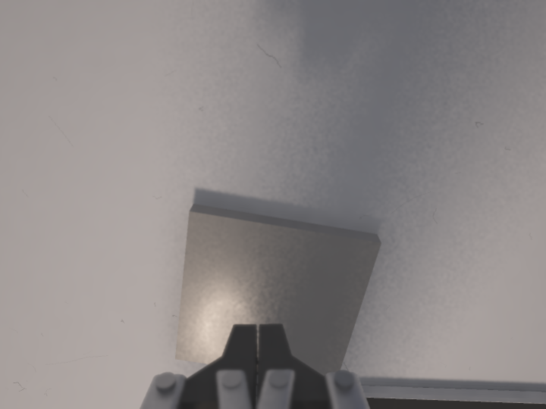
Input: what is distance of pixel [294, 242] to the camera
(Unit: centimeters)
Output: 17.9 centimeters
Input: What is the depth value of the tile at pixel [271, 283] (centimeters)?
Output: 18.8 centimeters
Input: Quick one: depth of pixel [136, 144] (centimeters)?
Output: 17.1 centimeters
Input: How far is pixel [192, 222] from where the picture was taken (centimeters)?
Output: 17.6 centimeters
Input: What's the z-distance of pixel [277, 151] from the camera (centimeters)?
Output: 17.1 centimeters
